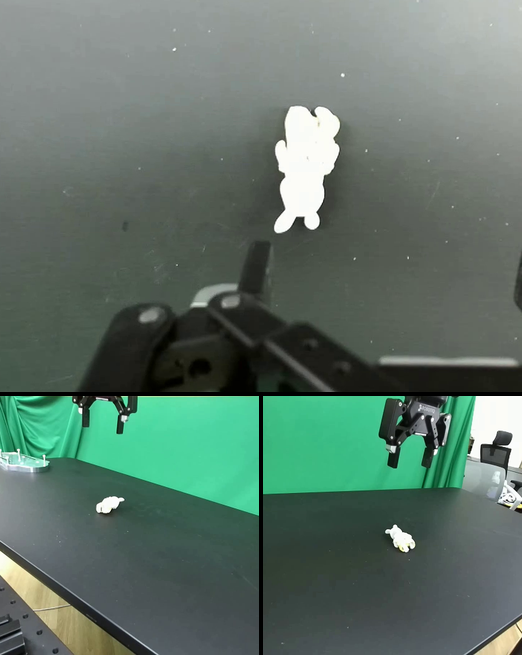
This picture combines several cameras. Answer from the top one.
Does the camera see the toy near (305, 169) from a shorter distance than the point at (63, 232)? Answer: Yes.
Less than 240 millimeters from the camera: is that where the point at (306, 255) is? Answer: No.
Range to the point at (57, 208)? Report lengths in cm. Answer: 40.0 centimeters or so.
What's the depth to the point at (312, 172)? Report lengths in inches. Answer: 13.3 inches or so.
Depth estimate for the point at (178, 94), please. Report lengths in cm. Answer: Approximately 35.3 centimeters.
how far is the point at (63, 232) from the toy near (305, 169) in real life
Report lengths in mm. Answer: Roughly 218 millimeters in a straight line.
